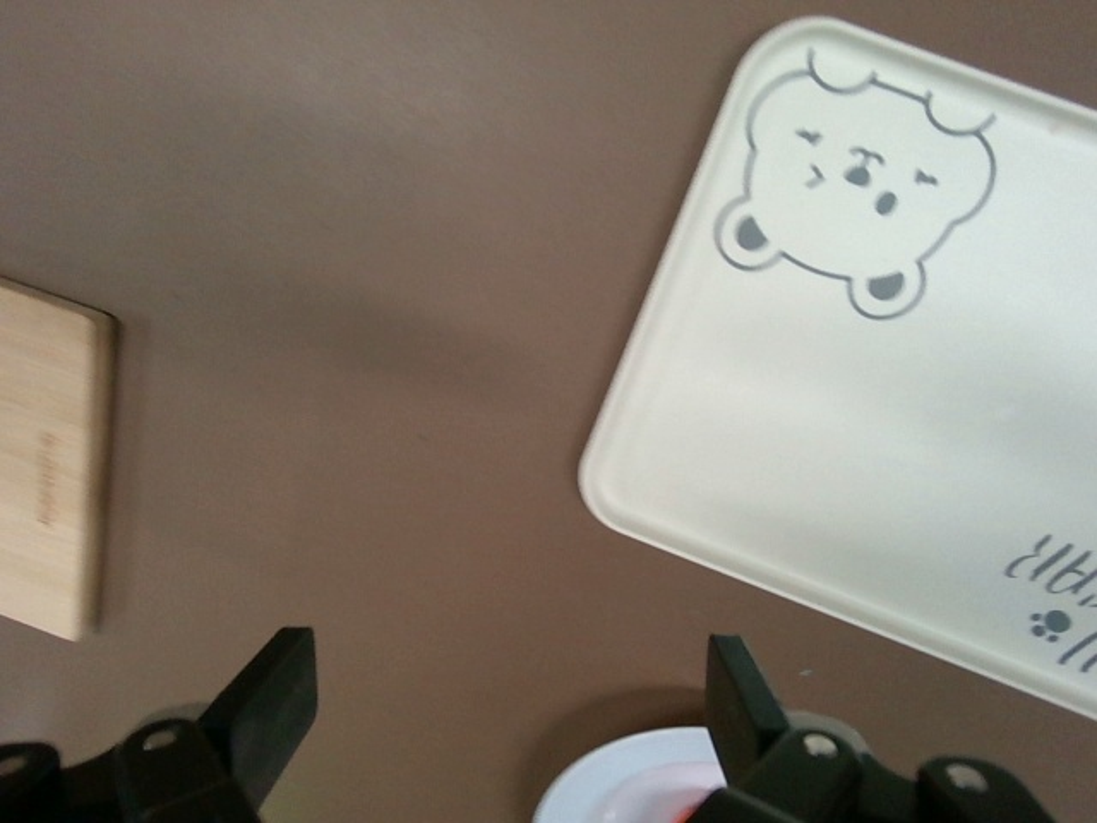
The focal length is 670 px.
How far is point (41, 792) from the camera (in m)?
0.097
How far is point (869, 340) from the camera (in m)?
0.331
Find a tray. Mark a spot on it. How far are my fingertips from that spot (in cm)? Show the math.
Where the fingertips would meet: at (512, 670), depth ≈ 16.4 cm
Tray: at (847, 420), depth ≈ 34.4 cm
Ahead = object depth - fingertip depth = 34.4 - 16.4 = 18.0 cm
Right of the fingertips ≈ 16.3 cm
Down from the fingertips ≈ -6.1 cm
Straight-line distance = √(ahead² + right² + down²) = √(18.0² + 16.3² + (-6.1)²) = 25.0 cm
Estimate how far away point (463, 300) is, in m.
0.363
